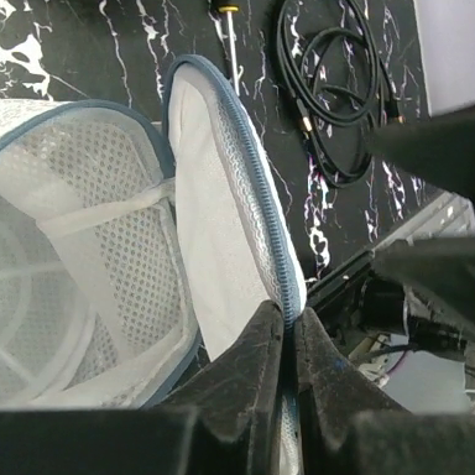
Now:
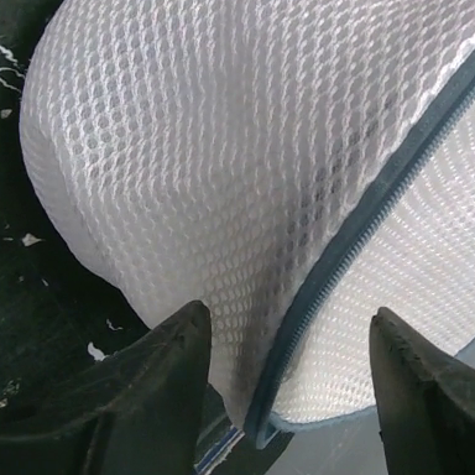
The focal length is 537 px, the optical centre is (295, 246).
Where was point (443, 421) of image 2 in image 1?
on the gripper
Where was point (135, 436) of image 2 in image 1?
on the gripper
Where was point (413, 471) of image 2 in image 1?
on the gripper
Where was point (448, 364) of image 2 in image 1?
on the gripper
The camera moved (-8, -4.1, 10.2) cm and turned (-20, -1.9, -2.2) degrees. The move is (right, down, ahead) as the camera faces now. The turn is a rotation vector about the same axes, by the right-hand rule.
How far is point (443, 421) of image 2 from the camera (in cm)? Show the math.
Same point in image 1: it moves with the camera, so can't triangulate
Depth ≈ 7.4 cm
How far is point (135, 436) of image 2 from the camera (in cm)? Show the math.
Same point in image 1: it moves with the camera, so can't triangulate
Depth ≈ 7.8 cm
